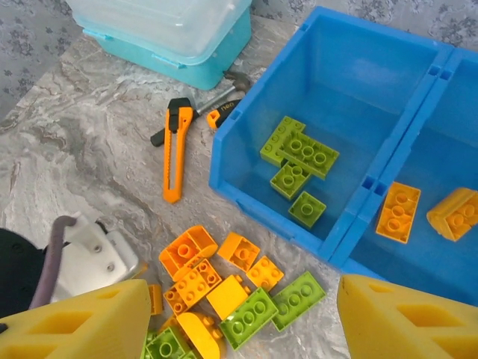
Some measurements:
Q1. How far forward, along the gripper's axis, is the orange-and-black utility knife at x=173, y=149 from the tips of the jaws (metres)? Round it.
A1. 0.32 metres from the fingertips.

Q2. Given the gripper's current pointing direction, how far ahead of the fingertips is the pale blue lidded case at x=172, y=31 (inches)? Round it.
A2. Close to 13 inches.

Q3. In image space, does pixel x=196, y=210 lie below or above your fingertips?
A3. In the 2D image, pixel x=196, y=210 is above the fingertips.

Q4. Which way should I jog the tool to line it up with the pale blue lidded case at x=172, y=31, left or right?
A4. Pretty sure it's left.

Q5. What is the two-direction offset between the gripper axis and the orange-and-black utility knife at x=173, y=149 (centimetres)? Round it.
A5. Move 9 centimetres left and 7 centimetres down.

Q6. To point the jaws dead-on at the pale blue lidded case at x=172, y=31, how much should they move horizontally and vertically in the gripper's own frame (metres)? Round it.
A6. The gripper should go 0.08 metres left and 0.09 metres up.

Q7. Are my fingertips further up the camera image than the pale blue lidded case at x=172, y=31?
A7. No.

